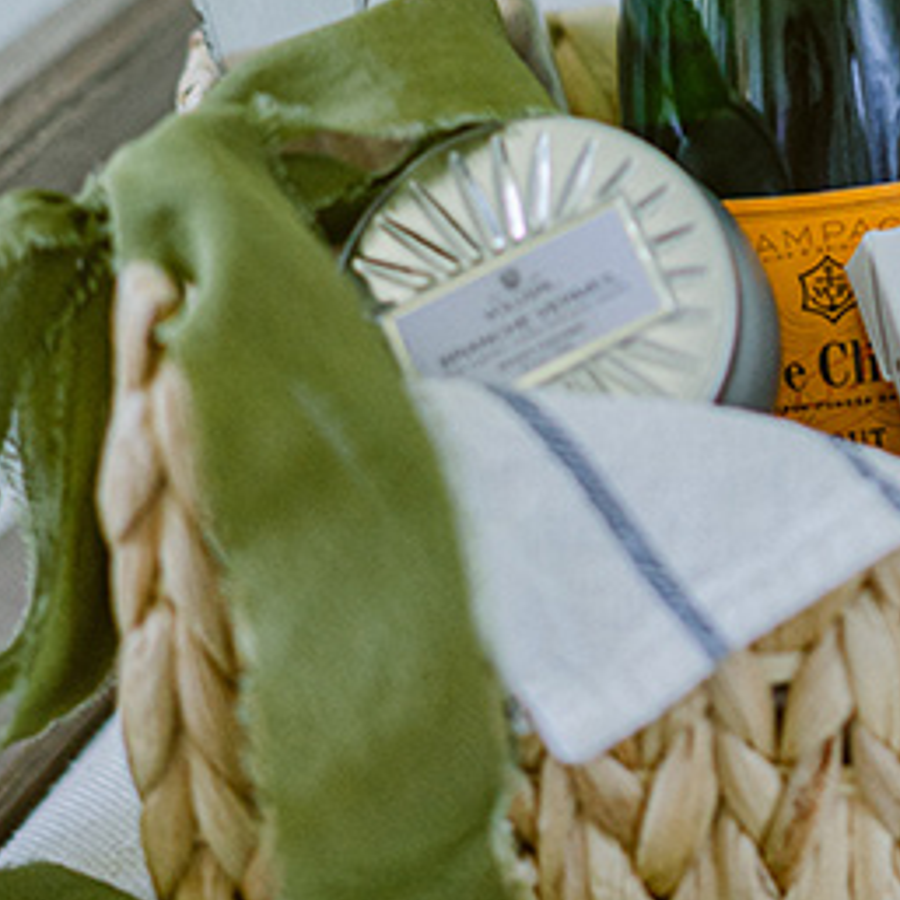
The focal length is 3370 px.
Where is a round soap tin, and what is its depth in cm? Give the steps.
Position in the image: (569, 267)
Endpoints: (362, 218), (775, 320)
Span in pixels = sqrt((775 - 362)^2 + (320 - 218)^2) = 425 px
Physical span ≈ 7.2 cm
Depth = focal length * physical span / span in pixels = 3370 * 7.2 / 425 = 57.1 cm
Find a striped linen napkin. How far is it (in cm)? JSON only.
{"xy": [653, 541], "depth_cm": 52.0}
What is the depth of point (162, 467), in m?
0.521
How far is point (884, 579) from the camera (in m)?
0.527
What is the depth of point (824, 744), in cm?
53.5
